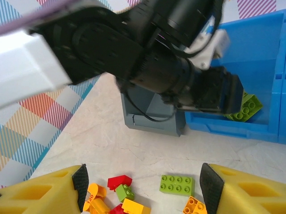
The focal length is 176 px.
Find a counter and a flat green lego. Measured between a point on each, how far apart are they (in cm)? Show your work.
Counter: at (134, 147), depth ≈ 46.4 cm
Flat green lego: at (177, 184), depth ≈ 33.3 cm
Difference in the image plane ≈ 9.7 cm
Depth difference = 46.4 - 33.3 = 13.1 cm
Straight-line distance = √(difference in the image plane² + depth difference²) = √(9.7² + 13.1²) = 16.3 cm
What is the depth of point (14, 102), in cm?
16.1
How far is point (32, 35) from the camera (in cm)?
13.2
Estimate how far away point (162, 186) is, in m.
0.344
